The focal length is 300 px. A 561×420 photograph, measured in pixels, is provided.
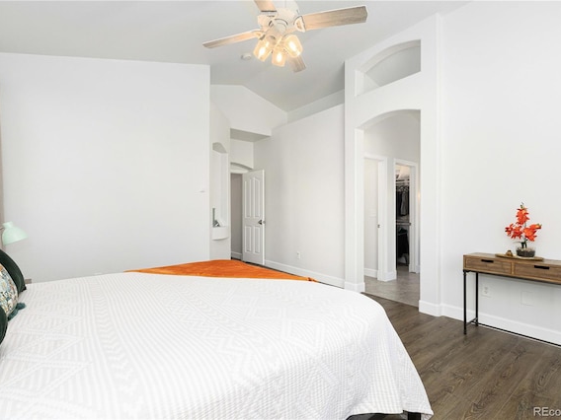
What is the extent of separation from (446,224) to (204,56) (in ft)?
11.6

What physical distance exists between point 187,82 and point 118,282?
119 inches

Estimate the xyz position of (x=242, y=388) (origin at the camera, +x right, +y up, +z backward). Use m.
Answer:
(-0.11, -0.51, -0.87)

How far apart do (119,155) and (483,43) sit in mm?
4110

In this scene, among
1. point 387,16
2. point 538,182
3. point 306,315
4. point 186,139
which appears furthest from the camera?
point 186,139

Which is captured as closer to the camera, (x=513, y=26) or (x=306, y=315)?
(x=306, y=315)

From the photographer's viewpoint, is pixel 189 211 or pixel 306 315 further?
pixel 189 211

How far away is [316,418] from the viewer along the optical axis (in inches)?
41.0

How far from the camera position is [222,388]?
84 cm

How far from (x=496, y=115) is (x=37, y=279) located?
198 inches

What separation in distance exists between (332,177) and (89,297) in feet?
11.9

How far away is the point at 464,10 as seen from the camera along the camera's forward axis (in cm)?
304

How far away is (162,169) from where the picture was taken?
3.90 m

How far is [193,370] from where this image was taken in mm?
854

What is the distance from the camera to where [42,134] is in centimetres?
341

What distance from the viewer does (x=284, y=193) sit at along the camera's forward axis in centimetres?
550

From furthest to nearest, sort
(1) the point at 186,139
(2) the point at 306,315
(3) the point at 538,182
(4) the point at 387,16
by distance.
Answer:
(1) the point at 186,139 → (4) the point at 387,16 → (3) the point at 538,182 → (2) the point at 306,315

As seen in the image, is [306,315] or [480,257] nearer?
[306,315]

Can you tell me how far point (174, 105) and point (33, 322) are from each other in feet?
11.0

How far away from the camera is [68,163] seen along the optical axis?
3501mm

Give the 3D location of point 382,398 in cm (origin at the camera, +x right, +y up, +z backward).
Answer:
(44, -80, -129)

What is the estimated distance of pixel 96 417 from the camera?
689 mm

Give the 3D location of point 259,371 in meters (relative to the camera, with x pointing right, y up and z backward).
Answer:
(-0.06, -0.49, -0.92)
